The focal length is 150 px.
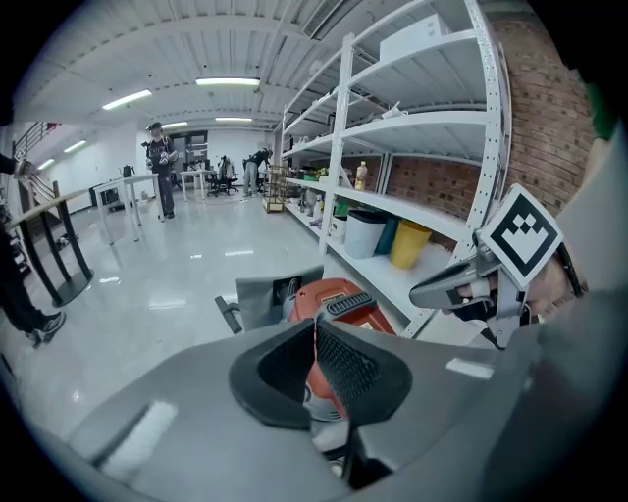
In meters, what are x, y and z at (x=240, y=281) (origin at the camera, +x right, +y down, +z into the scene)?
(-0.180, 0.086, 0.350)

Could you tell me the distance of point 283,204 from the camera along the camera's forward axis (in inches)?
101.24

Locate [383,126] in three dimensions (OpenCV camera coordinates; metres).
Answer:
(0.368, -0.627, 0.594)

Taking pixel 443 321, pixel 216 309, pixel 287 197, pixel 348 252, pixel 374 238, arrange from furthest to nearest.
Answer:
pixel 287 197 > pixel 348 252 > pixel 374 238 > pixel 216 309 > pixel 443 321

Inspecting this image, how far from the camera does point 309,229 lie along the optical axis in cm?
190.8

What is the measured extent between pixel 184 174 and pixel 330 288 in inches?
173.98

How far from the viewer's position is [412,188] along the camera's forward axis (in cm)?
109.9

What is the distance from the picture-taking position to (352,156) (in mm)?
1626

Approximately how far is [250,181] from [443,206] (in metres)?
4.213

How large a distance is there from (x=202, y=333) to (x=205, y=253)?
85.0 cm

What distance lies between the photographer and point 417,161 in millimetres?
997

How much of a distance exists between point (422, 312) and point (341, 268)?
70.6 cm

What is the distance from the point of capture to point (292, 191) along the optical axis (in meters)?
2.596

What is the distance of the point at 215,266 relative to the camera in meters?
1.043

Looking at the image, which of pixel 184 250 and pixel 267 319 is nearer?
pixel 267 319

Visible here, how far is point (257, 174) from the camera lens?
3.756m

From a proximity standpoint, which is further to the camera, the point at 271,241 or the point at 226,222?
the point at 226,222

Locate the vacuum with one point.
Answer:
(334, 299)
